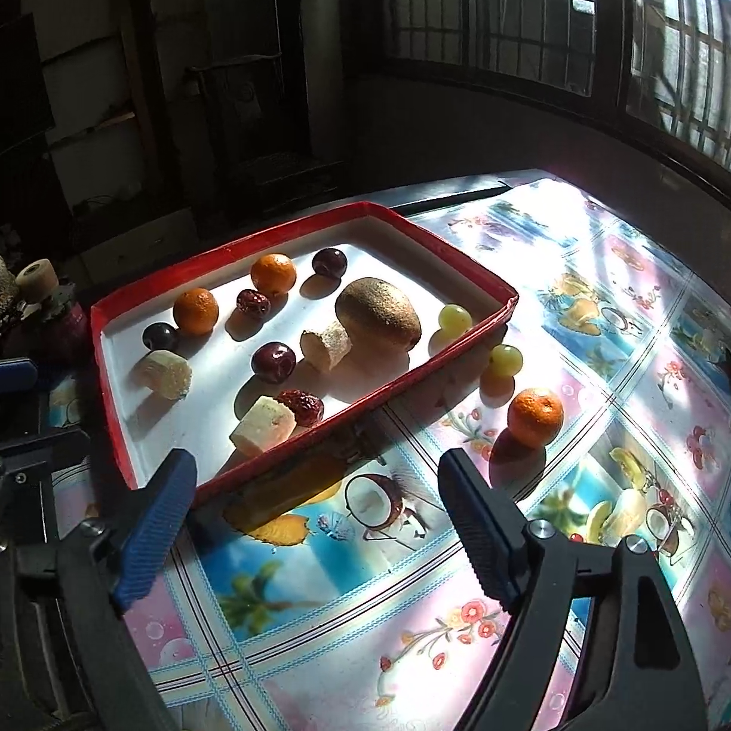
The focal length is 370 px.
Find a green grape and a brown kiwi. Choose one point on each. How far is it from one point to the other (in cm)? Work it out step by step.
Green grape: at (506, 361), depth ≈ 22.5 cm
Brown kiwi: at (374, 310), depth ≈ 23.2 cm
Difference across the image ≈ 9.8 cm
Depth difference = 23.2 − 22.5 = 0.7 cm
Total distance = √(difference across the image² + depth difference²) = √(9.8² + 0.7²) = 9.8 cm
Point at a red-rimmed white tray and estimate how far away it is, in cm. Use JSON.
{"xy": [380, 243], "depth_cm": 35.3}
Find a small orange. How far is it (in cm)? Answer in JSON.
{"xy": [536, 412], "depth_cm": 18.0}
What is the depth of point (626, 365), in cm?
22.9
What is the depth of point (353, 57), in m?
1.434
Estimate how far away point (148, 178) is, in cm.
165.2
